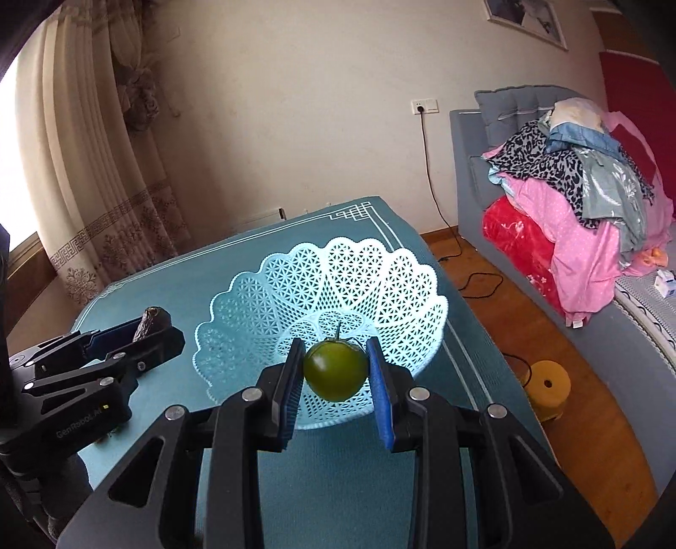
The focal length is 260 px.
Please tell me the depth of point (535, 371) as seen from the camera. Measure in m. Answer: Point (535, 371) has a depth from the camera of 0.66 m.
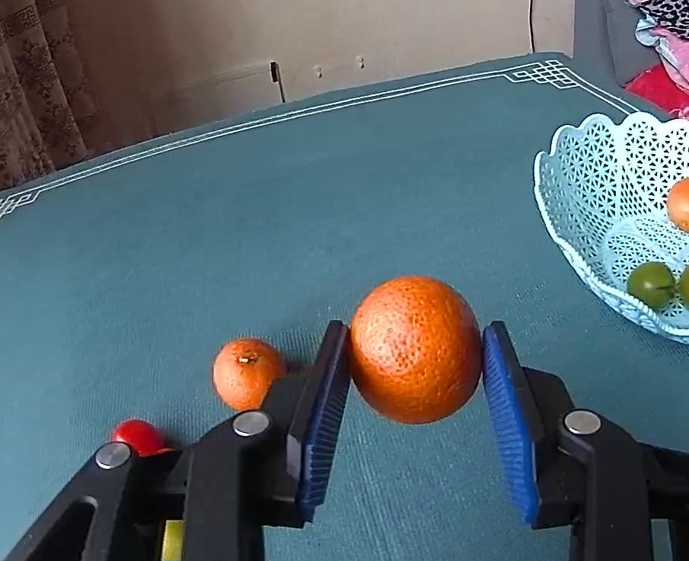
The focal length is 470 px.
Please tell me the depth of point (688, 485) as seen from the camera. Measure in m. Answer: Point (688, 485) has a depth from the camera of 0.06 m.
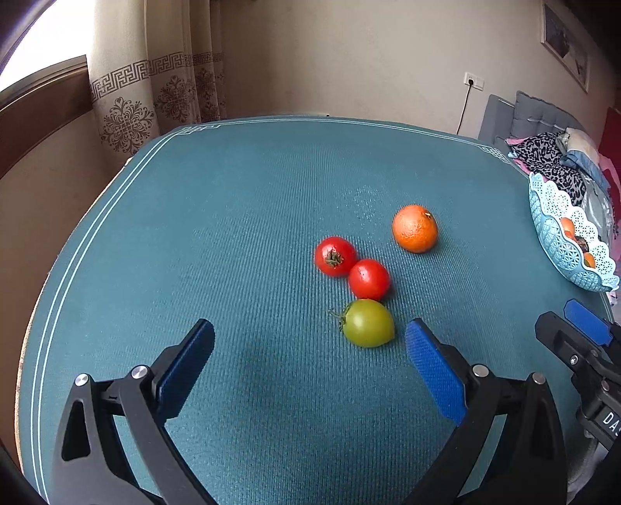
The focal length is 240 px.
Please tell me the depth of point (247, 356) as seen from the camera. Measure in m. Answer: Point (247, 356) has a depth from the camera of 0.13 m.
